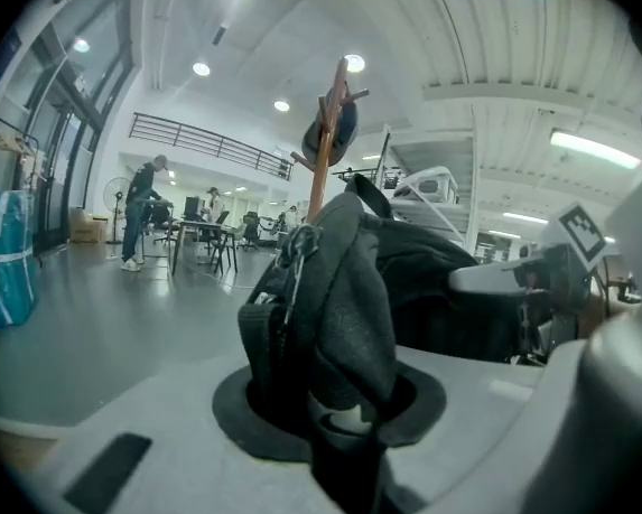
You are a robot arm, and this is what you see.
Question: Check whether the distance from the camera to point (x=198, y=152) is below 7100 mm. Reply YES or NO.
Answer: YES

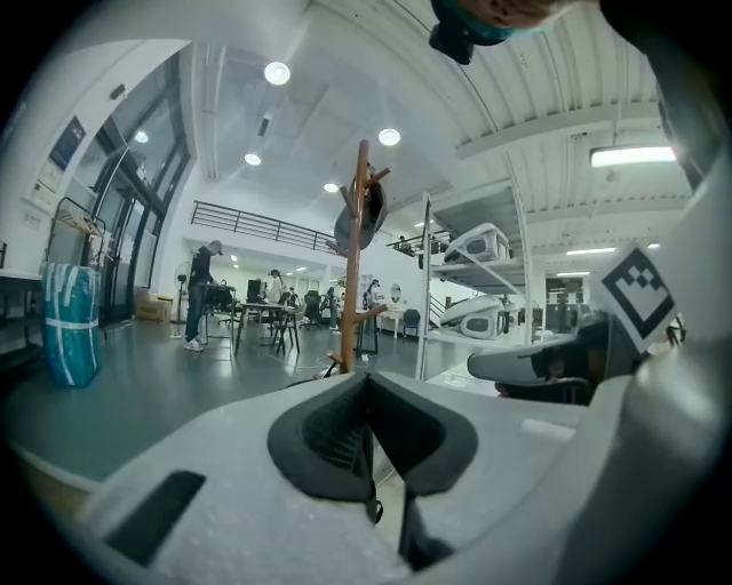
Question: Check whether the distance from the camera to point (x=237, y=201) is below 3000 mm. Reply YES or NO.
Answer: NO

